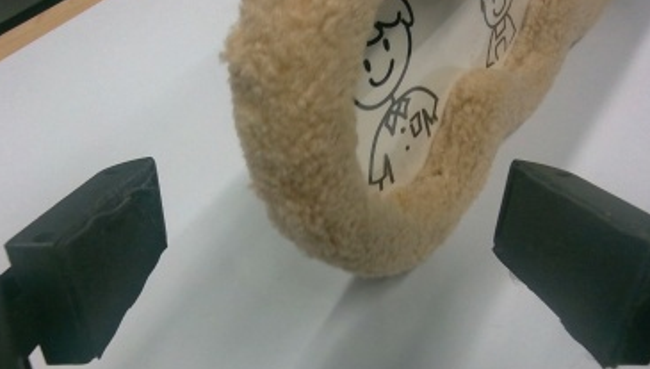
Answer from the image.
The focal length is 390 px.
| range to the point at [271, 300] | 16 cm |
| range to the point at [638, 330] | 6 cm |
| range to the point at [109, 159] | 22 cm |
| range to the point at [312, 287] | 16 cm |
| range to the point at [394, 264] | 14 cm |
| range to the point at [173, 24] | 32 cm |
